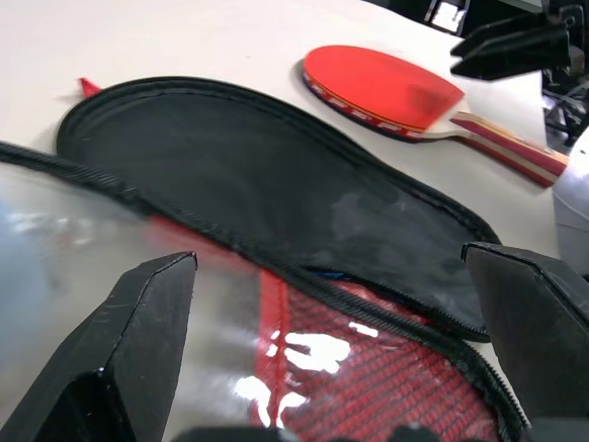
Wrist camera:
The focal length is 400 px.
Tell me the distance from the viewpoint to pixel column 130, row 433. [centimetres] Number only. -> 6.3
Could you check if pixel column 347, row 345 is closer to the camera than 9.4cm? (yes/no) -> no
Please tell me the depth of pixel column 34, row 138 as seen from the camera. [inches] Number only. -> 8.5
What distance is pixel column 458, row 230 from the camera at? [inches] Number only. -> 9.7
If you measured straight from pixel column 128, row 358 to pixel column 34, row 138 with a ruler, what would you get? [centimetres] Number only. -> 20.3
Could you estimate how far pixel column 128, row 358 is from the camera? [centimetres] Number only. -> 6.4
